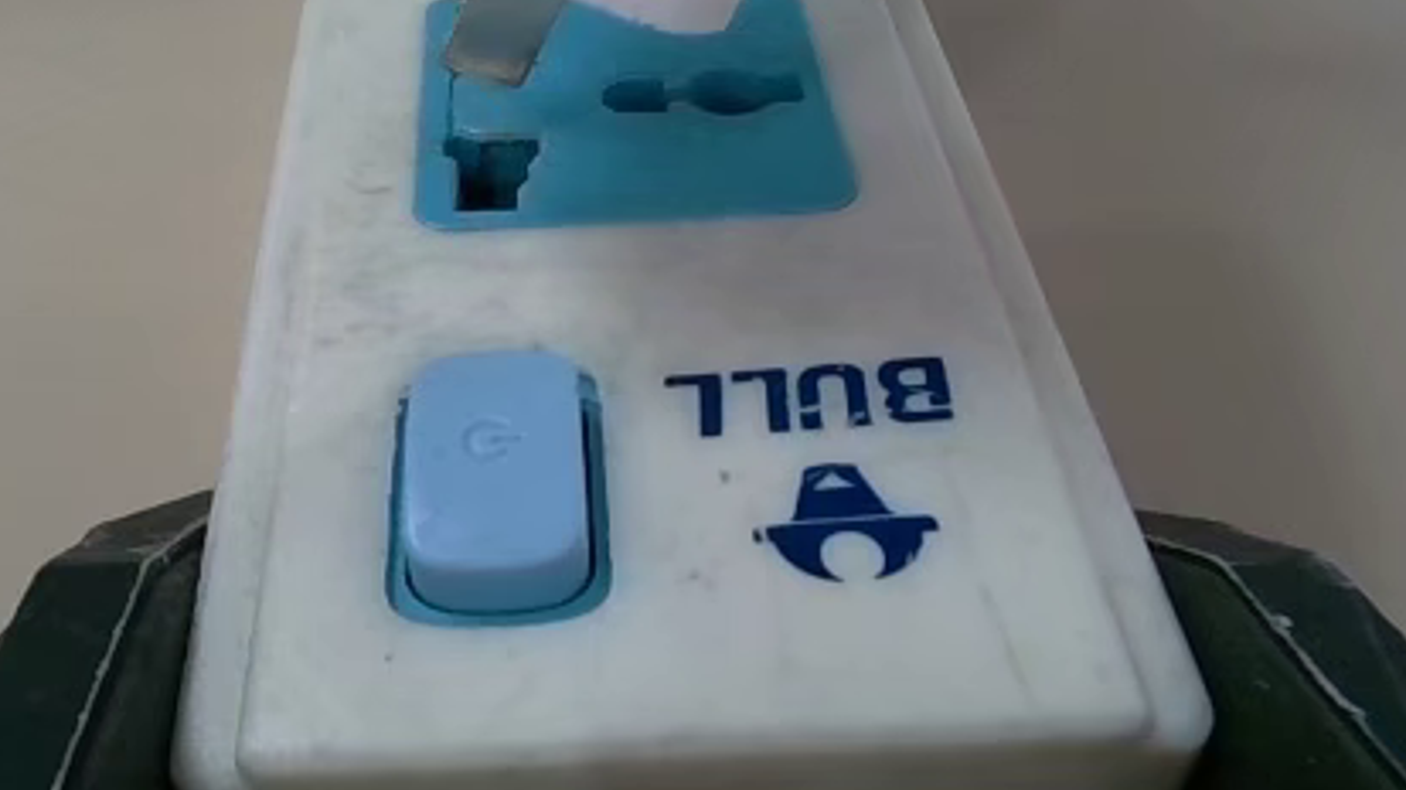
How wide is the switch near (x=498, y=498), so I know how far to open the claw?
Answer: 1.1 cm.
